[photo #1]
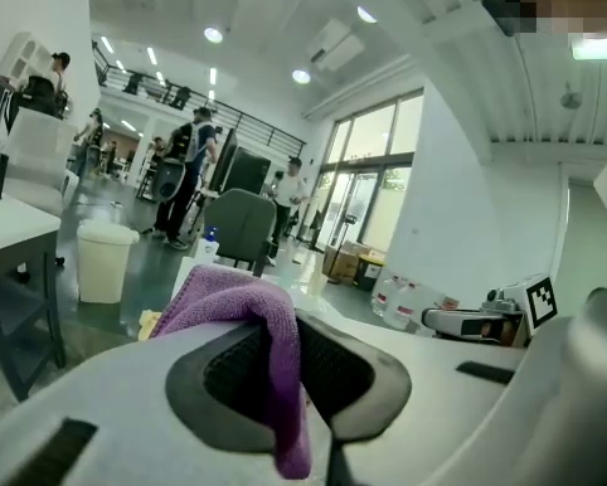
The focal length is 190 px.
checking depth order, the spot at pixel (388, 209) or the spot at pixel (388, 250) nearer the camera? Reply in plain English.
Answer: That's the spot at pixel (388, 250).
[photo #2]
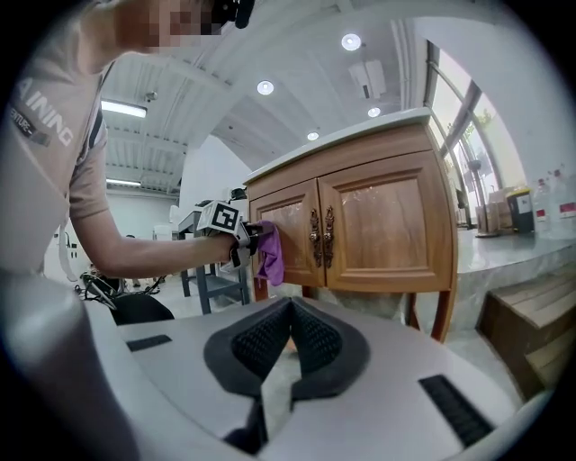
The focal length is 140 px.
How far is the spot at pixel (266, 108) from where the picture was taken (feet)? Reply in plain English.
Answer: Roughly 14.7 ft.
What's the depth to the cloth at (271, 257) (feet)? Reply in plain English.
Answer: Roughly 1.3 ft from the viewpoint.
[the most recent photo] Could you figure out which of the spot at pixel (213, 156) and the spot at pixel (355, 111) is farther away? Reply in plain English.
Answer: The spot at pixel (355, 111), by depth.
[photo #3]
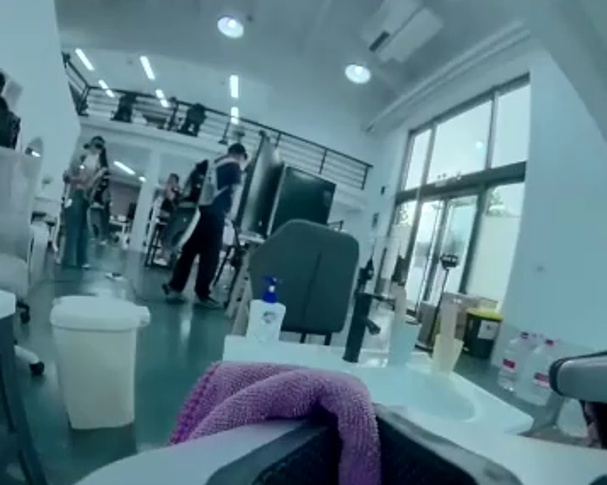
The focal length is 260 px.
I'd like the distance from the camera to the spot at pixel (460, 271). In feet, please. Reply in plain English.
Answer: I'd say 11.8 ft.
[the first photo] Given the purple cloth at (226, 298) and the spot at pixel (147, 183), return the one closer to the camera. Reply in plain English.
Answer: the purple cloth at (226, 298)
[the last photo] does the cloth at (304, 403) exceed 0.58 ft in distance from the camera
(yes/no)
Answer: No
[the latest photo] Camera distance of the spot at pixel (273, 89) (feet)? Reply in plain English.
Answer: Depth: 20.3 ft.
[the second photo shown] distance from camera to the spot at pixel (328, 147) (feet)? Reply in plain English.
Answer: It's about 1.0 ft away.
